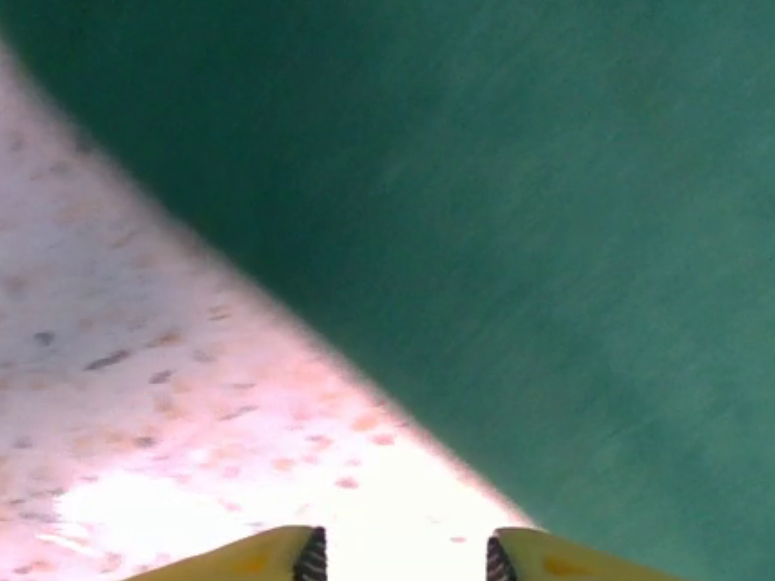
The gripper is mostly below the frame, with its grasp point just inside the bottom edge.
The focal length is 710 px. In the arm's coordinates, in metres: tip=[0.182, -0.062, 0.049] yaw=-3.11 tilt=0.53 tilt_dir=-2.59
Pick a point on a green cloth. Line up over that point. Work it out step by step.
Green cloth: pixel (598, 151)
Going straight down, the gripper lands at: (302, 443)
Offset right in the image ≈ 0.064 m
Offset up in the image ≈ 0.052 m
Image right, in the arm's axes = (cos(yaw), sin(yaw)) = (cos(-3.11), sin(-3.11)) = (-1.000, -0.032)
Image up, in the arm's axes = (-sin(yaw), cos(yaw)) = (0.032, -1.000)
Move = offset right · image right + offset up · image up = 0.064 · (-1.000, -0.032) + 0.052 · (0.032, -1.000) = (-0.062, -0.054) m
Target = tip + move = (0.182, -0.062) + (-0.062, -0.054) = (0.120, -0.116) m
Length of the move = √((-0.062)² + (-0.054)²) = 0.082 m
Lined up already (within 0.02 m)? 0.082 ≥ 0.02, so no
